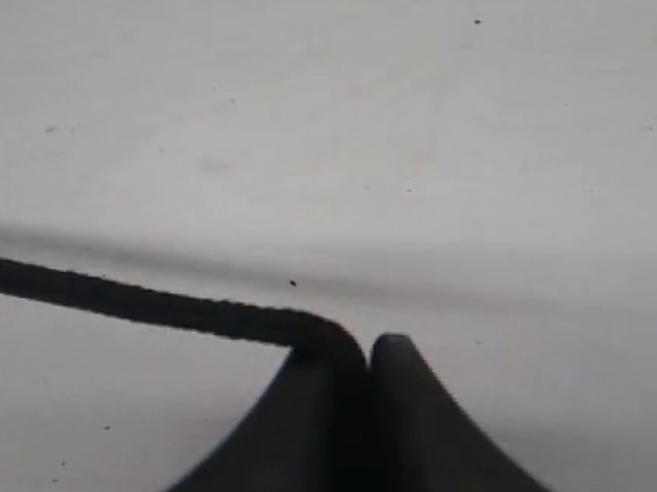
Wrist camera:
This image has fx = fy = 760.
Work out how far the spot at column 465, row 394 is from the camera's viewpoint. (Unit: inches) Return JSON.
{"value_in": 10.5}
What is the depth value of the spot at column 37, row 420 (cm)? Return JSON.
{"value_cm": 27.3}
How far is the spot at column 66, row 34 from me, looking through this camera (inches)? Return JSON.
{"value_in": 10.8}
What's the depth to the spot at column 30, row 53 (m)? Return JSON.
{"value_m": 0.276}
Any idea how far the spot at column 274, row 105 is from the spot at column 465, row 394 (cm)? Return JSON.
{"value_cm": 12.3}
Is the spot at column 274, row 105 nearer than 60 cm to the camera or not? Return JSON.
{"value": true}
